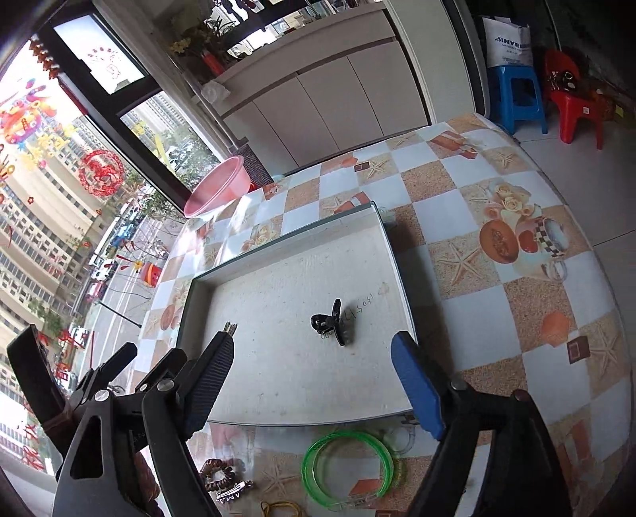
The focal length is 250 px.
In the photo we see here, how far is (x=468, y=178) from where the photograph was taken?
0.240 m

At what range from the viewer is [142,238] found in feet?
3.066

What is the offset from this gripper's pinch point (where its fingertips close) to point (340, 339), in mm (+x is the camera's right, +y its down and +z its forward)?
(25, 25, 85)

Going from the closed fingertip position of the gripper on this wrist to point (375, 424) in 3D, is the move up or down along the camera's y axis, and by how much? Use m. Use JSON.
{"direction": "down", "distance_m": 0.088}

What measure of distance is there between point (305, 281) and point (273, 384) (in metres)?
0.120

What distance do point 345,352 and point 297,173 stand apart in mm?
355

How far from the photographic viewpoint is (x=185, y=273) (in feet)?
1.418

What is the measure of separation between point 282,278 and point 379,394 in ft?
0.593

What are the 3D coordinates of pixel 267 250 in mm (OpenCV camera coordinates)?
(-57, -27, 309)

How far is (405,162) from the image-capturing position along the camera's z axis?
1.020 ft

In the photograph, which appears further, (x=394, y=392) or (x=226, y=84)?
(x=226, y=84)

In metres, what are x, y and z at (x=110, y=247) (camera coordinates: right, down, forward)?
(-0.857, -0.104, 0.777)

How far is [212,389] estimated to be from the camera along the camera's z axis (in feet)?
0.273

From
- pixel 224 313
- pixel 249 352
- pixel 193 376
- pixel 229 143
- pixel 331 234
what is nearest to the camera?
pixel 193 376

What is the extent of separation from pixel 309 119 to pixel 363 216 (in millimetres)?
1230

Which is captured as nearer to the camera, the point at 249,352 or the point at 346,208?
the point at 249,352

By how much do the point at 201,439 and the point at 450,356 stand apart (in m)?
0.290

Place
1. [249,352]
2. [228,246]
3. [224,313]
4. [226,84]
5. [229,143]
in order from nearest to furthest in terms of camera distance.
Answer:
[249,352], [224,313], [228,246], [226,84], [229,143]

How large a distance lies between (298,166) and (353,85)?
0.647 metres

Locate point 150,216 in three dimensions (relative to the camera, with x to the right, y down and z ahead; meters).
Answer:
(-0.788, -0.268, 0.991)

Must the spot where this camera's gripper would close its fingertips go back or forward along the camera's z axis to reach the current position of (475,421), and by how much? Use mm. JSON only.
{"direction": "back", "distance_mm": 77}

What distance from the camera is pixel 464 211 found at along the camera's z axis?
224mm

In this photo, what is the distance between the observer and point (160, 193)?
1.054 meters

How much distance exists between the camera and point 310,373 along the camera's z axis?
216 millimetres

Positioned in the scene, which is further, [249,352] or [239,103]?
[239,103]

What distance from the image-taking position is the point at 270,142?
1.330m

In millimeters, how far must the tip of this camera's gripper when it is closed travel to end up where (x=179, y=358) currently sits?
108
